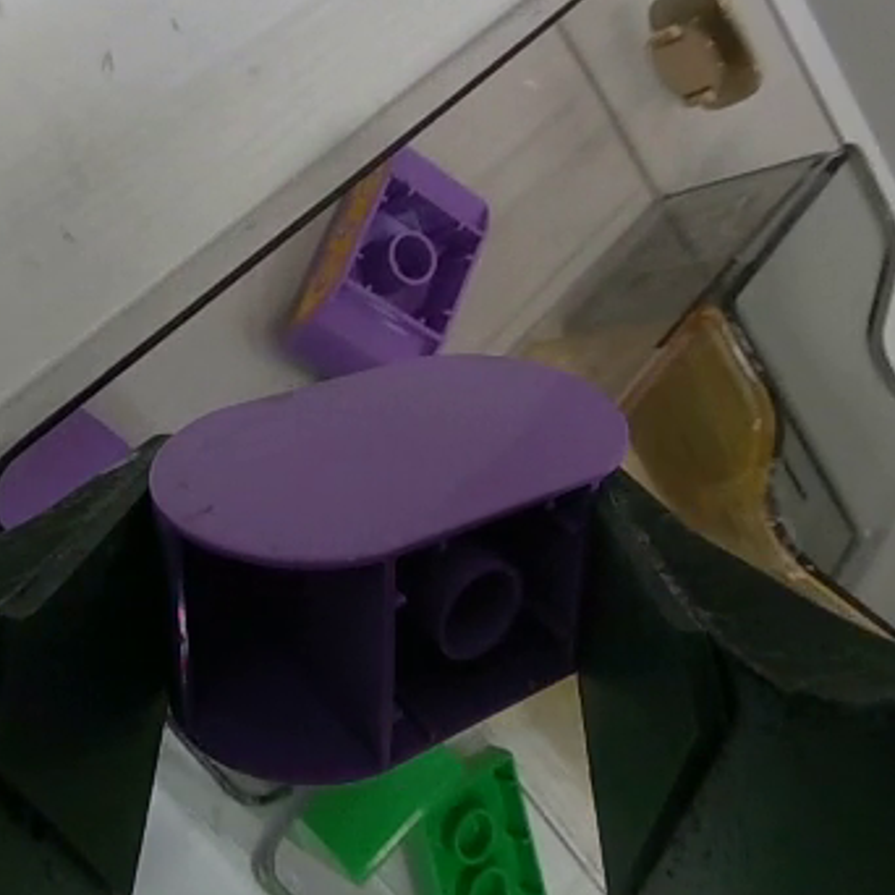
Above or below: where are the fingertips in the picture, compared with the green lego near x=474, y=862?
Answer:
above
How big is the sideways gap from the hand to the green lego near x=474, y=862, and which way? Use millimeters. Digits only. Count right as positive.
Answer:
+20
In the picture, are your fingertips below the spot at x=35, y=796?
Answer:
no
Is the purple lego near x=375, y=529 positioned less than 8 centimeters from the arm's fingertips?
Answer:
yes
